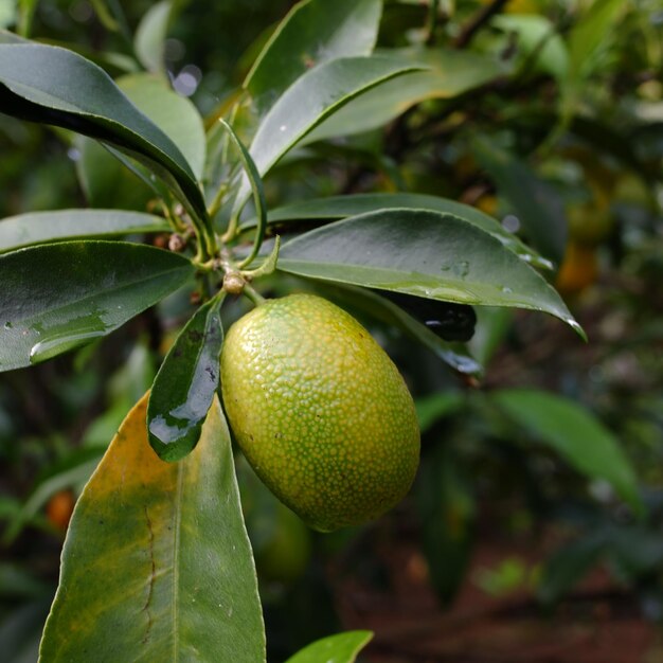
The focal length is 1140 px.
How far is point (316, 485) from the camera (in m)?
0.17
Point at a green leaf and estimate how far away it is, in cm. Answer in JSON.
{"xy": [420, 261], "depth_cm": 18.2}
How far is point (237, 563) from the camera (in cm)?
16.8
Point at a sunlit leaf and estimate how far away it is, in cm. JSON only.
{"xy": [398, 201], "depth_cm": 20.1}
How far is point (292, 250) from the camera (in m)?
0.19
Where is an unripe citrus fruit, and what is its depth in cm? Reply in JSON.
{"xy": [319, 411], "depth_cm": 16.6}
